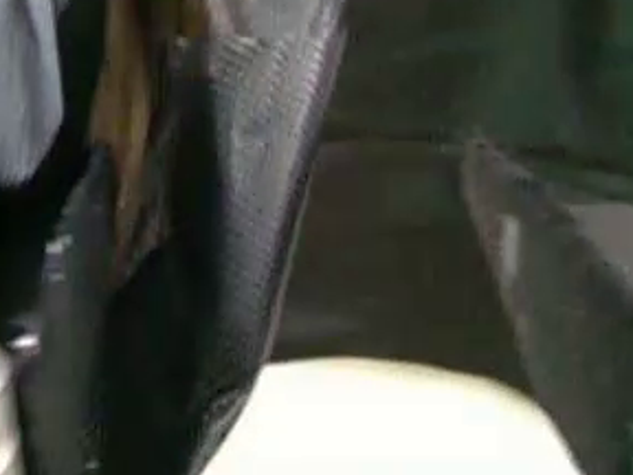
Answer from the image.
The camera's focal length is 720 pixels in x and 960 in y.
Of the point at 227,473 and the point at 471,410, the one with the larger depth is the point at 227,473.
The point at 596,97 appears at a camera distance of 36.4 cm.
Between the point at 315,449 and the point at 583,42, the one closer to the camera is the point at 583,42.
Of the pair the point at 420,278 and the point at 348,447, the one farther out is the point at 348,447.
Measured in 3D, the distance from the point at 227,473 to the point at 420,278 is 24.2 cm.
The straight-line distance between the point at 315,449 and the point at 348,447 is 2.8 cm.
